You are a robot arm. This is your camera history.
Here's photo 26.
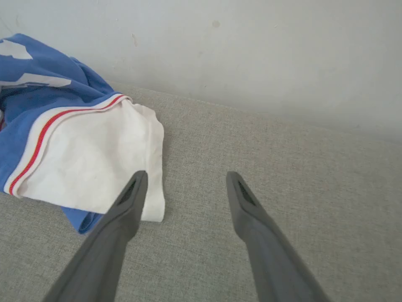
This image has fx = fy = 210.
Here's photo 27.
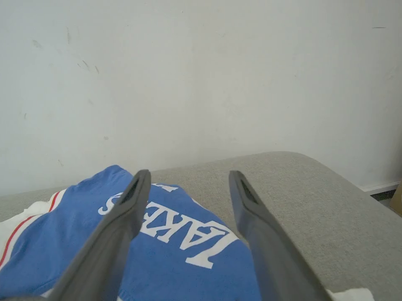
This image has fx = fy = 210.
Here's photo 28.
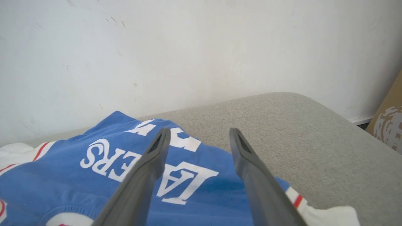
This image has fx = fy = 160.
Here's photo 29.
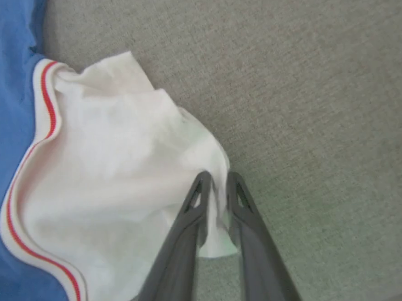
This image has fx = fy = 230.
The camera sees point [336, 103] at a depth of 109 millimeters.
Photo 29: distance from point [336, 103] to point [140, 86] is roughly 108 millimeters
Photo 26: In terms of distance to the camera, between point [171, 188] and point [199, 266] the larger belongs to point [171, 188].
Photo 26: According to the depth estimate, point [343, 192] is 215 millimeters from the camera.
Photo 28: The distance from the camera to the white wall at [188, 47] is 405 millimeters.
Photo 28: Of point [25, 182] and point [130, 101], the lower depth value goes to point [25, 182].
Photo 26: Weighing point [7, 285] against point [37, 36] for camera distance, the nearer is point [7, 285].
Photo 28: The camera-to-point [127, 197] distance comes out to 61 millimeters.
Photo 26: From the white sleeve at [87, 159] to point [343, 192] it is 244 millimeters.
